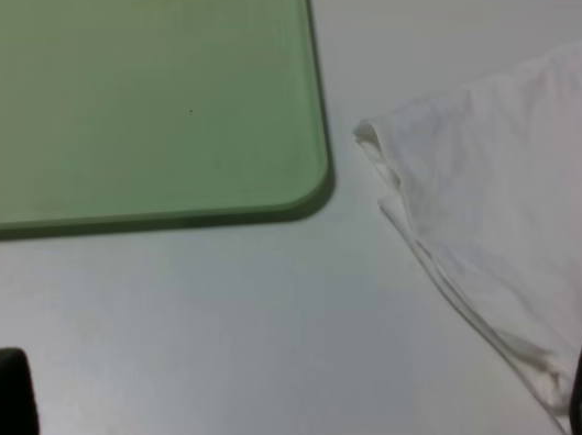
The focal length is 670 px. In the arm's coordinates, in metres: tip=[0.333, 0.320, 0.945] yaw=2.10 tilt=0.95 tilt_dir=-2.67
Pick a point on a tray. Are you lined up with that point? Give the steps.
Tray: pixel (130, 90)
Where the gripper would land if lowered vertically: below the picture
Gap right in the picture ≈ -0.083 m
Gap up in the picture ≈ 0.277 m
Picture right, in the arm's axes = (cos(yaw), sin(yaw)) = (cos(2.10), sin(2.10)) = (-0.505, 0.863)
Picture up, in the arm's axes = (-sin(yaw), cos(yaw)) = (-0.863, -0.505)
Move = gap right * picture right + gap up * picture up = -0.083 * (-0.505, 0.863) + 0.277 * (-0.863, -0.505) = (-0.197, -0.212) m
New position = tip + move = (0.333, 0.320) + (-0.197, -0.212) = (0.136, 0.108) m
Length of the move = sqrt((-0.197)^2 + (-0.212)^2) = 0.289 m
Lined up (within 0.02 m)? 0.289 >= 0.02, so no
